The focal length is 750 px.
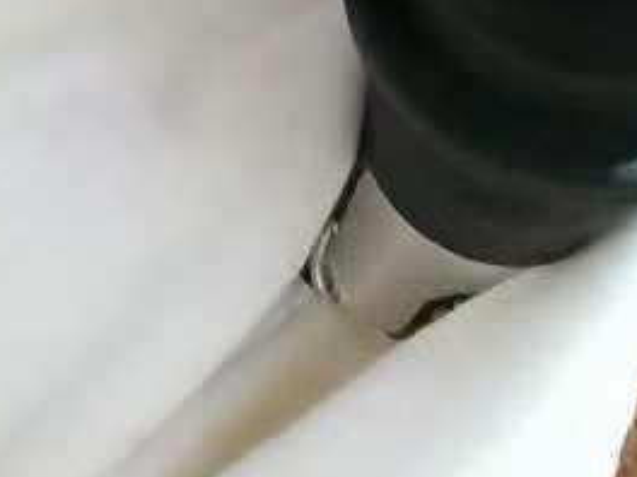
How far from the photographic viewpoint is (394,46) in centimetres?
6.9

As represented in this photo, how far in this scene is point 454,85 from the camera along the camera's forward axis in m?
0.07

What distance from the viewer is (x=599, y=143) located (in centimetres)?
6.6

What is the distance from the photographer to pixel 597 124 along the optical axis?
0.210 ft

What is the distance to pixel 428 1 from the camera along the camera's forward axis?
2.41 inches

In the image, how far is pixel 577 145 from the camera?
6.6cm
